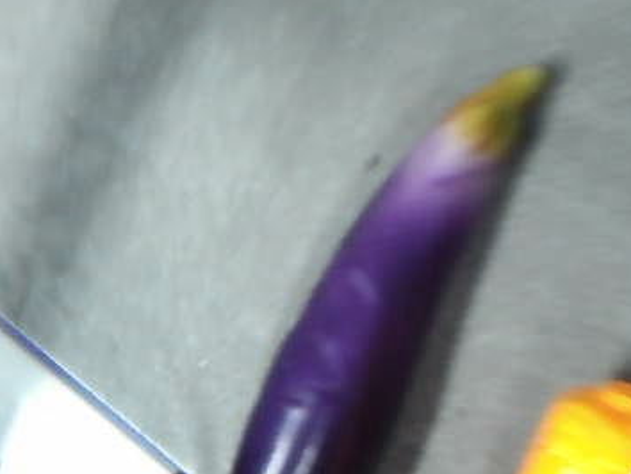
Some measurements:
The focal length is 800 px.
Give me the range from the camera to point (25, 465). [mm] That's 410 mm.
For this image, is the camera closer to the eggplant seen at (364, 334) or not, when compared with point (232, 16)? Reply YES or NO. YES
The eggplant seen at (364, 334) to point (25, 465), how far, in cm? I get 23.5 cm.
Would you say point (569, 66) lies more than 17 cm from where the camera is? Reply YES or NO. YES
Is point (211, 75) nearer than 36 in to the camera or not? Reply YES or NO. YES
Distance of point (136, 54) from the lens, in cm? That's 39.8 cm.
